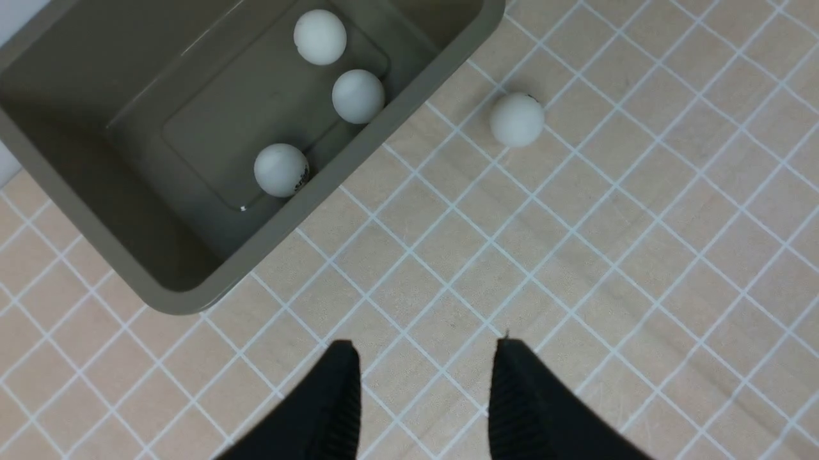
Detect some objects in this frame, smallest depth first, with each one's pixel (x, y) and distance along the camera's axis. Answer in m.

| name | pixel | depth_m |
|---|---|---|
| white ball | [516, 120] | 0.421 |
| white ball | [281, 170] | 0.426 |
| white ball | [358, 96] | 0.427 |
| white ball | [320, 38] | 0.434 |
| gray plastic bin | [146, 122] | 0.471 |

